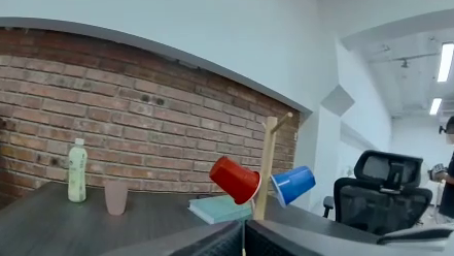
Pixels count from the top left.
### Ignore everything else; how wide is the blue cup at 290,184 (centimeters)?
Roughly 5.3 cm

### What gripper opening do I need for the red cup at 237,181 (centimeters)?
Roughly 5.3 cm

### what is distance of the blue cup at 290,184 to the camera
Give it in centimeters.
Roughly 27.6 cm

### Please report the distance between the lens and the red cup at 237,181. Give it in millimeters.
Roughly 265 mm

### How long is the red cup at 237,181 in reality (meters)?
Roughly 0.089 m

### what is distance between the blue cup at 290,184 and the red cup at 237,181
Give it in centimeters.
Roughly 10.0 cm

